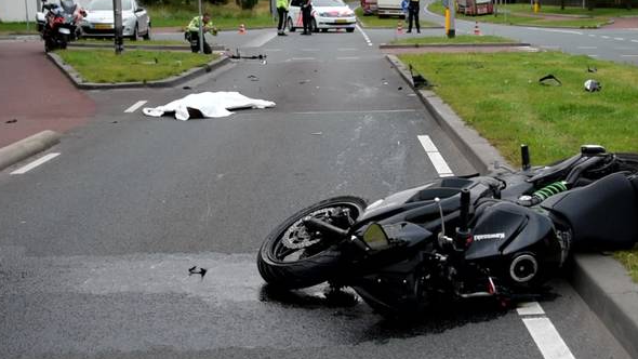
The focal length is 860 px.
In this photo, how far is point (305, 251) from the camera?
5.36 meters

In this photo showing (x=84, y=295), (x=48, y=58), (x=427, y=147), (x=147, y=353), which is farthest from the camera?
(x=48, y=58)

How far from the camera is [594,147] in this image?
5.83m

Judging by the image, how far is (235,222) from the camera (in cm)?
695

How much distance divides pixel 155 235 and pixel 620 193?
3.45m

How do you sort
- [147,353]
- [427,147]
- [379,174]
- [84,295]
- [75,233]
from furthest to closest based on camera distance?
[427,147] > [379,174] > [75,233] > [84,295] > [147,353]

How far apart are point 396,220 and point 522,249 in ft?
2.38

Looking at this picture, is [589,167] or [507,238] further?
[589,167]

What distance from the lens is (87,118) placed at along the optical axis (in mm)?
13507

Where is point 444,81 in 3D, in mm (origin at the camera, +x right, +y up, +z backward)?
(2334, 1813, -15793)

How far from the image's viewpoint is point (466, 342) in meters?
4.39

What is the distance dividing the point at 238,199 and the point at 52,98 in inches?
355

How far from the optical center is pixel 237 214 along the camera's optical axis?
7185mm

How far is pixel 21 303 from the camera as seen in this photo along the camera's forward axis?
518 cm

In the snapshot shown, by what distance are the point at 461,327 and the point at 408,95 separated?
438 inches

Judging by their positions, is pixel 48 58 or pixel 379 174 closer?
pixel 379 174

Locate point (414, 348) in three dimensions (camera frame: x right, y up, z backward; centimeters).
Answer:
(48, -85, -433)

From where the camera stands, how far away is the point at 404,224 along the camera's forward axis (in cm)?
470

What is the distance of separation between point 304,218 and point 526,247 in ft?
4.88

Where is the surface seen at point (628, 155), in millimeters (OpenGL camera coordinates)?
(2174, 170, -5940)

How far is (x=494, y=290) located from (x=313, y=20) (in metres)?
35.0

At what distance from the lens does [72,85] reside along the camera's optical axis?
683 inches

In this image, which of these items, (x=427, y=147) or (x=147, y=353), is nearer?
(x=147, y=353)
